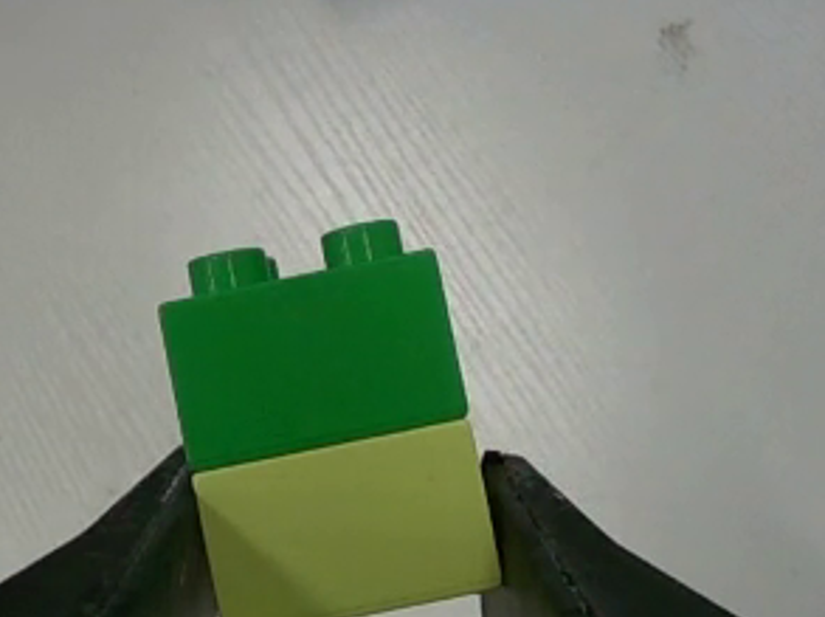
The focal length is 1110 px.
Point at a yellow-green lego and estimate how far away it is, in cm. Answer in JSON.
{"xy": [361, 528], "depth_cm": 12.2}
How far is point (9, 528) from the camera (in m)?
0.331
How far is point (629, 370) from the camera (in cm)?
34.9
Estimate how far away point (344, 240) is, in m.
0.125
